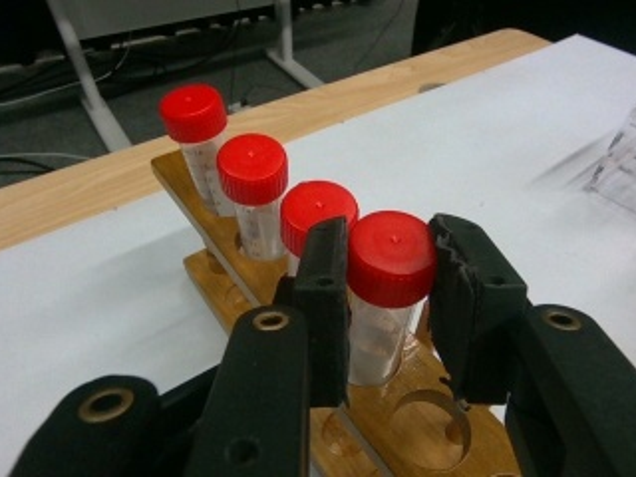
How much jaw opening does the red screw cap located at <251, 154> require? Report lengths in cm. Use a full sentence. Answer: The red screw cap located at <251, 154> has a width of 1.9 cm.
